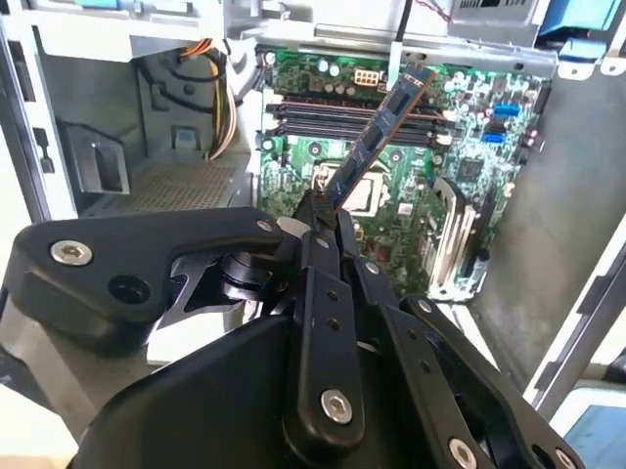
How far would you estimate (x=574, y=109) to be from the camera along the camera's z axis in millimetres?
299

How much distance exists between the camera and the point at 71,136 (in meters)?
0.205

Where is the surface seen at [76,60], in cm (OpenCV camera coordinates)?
(-13.4, -10.0, 21.9)

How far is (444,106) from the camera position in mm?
332

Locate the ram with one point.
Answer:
[377,137]

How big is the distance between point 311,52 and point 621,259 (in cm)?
26.5

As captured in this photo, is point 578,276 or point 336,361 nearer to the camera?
point 336,361

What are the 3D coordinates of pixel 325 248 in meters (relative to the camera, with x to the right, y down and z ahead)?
(0.004, 0.005, 0.125)

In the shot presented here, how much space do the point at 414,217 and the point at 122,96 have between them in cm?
28.1

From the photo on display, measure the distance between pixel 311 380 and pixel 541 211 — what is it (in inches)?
13.24

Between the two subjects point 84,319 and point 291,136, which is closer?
point 84,319

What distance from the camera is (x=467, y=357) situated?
3.87 inches

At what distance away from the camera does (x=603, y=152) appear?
268mm

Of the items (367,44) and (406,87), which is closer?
(406,87)

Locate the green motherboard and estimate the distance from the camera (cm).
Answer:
[391, 225], 39.5 cm

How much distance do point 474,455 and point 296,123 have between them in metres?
0.307

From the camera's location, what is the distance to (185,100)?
34.3 cm

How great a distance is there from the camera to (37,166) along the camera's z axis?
20.2 cm

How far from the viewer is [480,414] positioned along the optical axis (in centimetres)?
8.9
